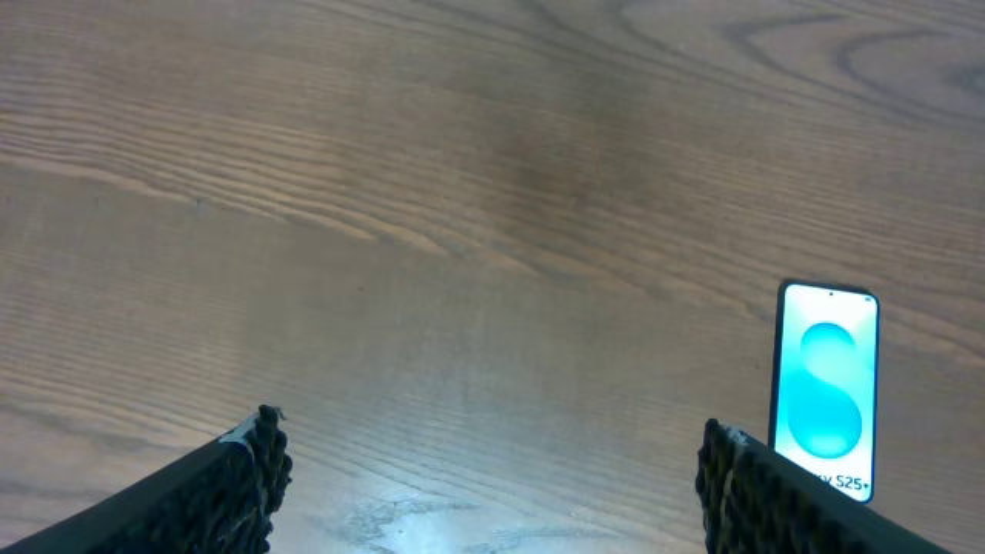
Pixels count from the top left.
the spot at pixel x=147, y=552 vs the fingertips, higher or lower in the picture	Lower.
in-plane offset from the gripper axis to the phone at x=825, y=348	Right by 252 mm and down by 144 mm.
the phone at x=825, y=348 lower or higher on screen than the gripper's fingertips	Higher.
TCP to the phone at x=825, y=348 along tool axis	248 mm.
